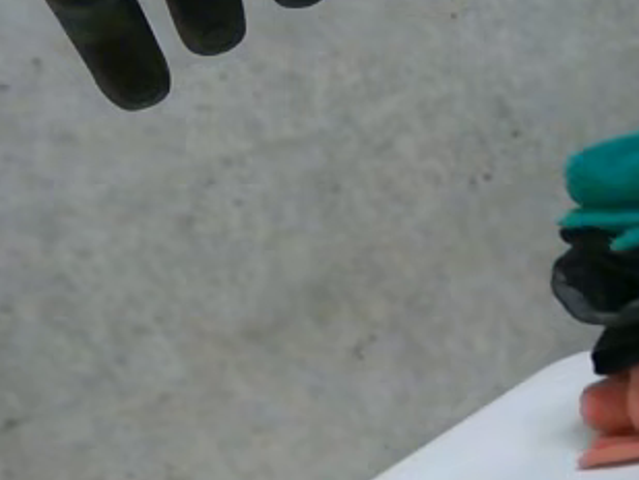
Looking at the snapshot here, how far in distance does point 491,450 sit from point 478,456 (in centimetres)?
1.2

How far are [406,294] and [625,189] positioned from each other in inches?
12.82

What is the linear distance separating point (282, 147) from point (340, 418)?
0.24m

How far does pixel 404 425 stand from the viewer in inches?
28.56

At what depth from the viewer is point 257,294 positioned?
68.7 cm

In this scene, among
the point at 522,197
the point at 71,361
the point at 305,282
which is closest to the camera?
the point at 71,361

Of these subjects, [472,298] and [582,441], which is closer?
[582,441]

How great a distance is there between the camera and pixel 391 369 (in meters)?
0.73

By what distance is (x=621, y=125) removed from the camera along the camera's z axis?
38.88 inches

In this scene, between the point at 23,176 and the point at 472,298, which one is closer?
the point at 23,176

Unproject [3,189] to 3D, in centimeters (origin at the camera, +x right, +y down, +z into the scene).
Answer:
(-21.7, -3.4, 60.9)

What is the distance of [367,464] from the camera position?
69.8 cm

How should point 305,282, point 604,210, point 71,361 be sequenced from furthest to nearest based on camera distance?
point 305,282 > point 71,361 > point 604,210

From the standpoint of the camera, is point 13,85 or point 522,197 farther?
point 522,197

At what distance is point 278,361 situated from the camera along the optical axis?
2.232 ft

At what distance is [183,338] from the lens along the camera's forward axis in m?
0.65

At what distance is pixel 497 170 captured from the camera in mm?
860

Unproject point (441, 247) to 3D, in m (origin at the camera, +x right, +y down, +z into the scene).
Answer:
(0.121, 0.007, 0.797)

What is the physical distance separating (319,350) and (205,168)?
0.18 meters

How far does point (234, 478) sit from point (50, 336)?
17.3 centimetres

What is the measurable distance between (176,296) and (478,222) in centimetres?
33.0

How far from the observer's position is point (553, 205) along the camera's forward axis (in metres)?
0.89

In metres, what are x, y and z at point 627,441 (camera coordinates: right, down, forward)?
(0.185, 0.122, 0.461)
